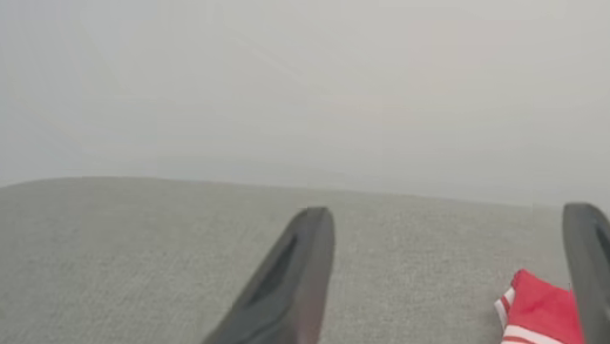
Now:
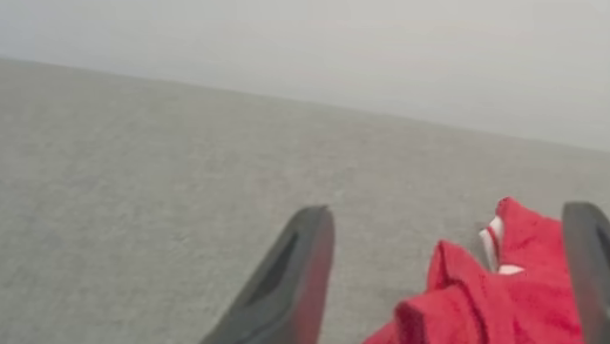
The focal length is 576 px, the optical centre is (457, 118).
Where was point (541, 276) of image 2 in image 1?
out of view
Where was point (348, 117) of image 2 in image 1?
[436, 210]
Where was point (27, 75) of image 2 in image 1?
[163, 195]
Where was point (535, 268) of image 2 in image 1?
out of view
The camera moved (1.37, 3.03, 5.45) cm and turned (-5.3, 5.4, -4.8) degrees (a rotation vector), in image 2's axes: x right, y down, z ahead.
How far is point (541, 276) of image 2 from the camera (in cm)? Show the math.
Match in image 1: out of view, so can't triangulate
Estimated depth ≈ 24.6 cm
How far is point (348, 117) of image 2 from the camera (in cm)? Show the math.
Match in image 1: (436, 210)
Lens distortion: small
Corrected for the turn = (436, 210) rotated by (5.3, -5.4, 4.8) degrees = (376, 152)
Parallax in y = 152 − 117 = 35 px
Pixels from centre = 152 − 118 = 34 px
Depth = (focal length × move down − pixels from centre × move ahead) / parallax = (576 × 3.03 − 34 × 5.45) / 35 = (1745.28 − 185.3) / 35 = 1559.98 / 35 = 44.6 cm
